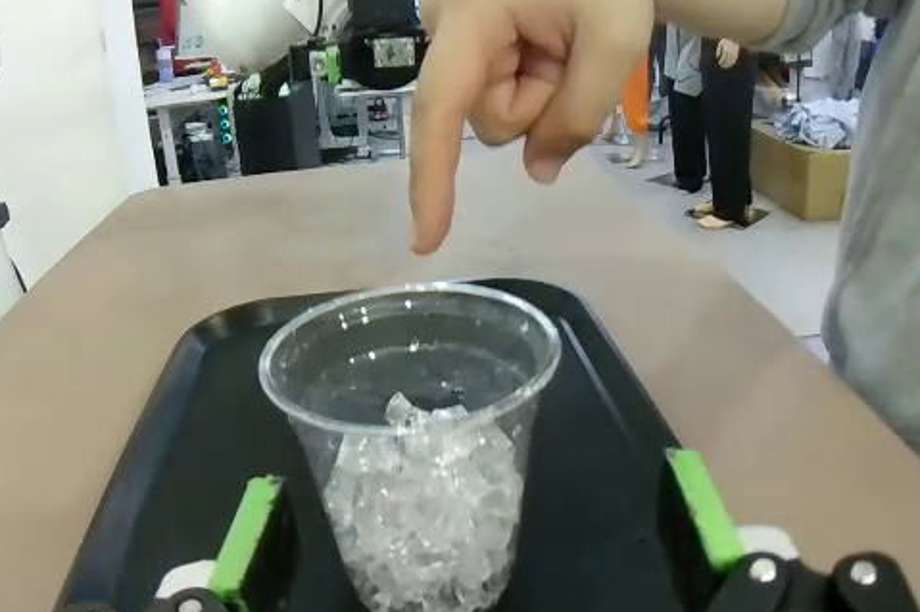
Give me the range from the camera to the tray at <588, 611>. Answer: 22.8 cm
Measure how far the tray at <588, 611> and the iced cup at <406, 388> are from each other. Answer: 10.9 cm
